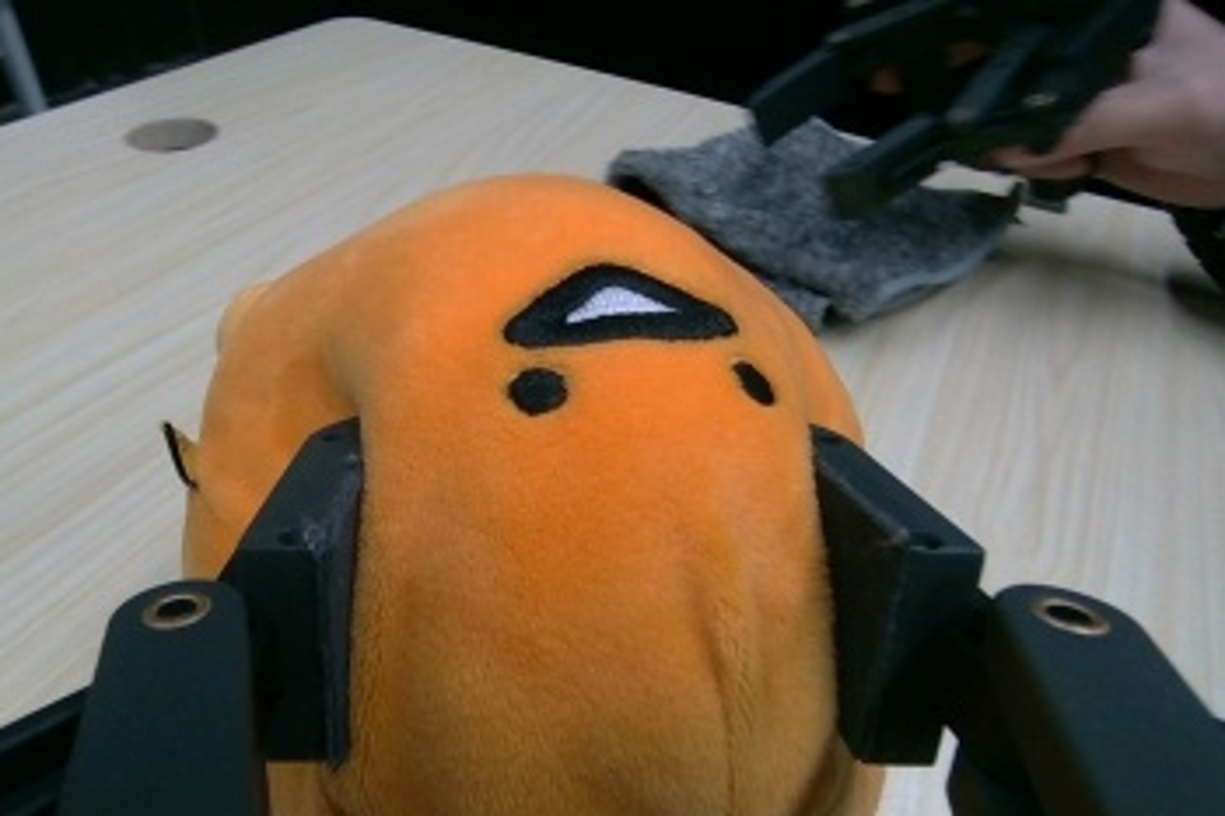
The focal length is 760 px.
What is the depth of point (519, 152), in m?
0.425
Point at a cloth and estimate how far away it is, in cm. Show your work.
Position in the image: (792, 218)
Opposite edges: (625, 153), (956, 278)
Apparent size = sqrt((956 - 625)^2 + (278 - 153)^2) = 354 px
True size: about 15.2 cm
Distance = focal length * true size / apparent size = 760 * 15.2 / 354 = 32.6 cm
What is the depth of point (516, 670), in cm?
7.2
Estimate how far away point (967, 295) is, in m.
0.335
